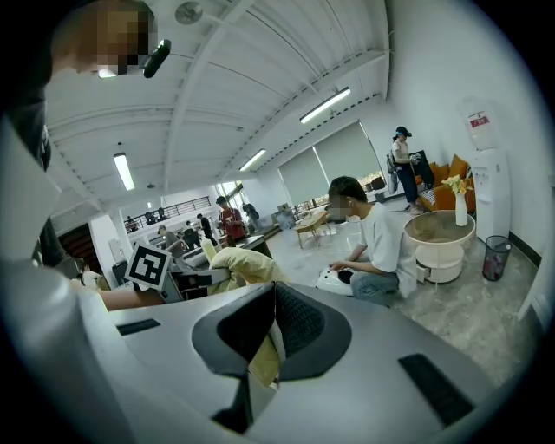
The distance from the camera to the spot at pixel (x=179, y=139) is 71.6 in.
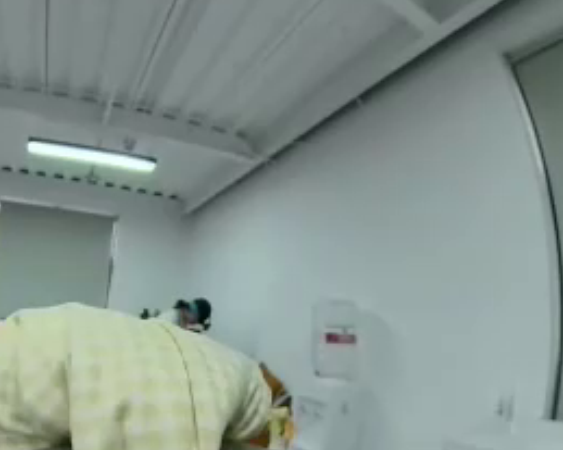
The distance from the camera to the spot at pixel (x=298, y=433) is 70.6 in.
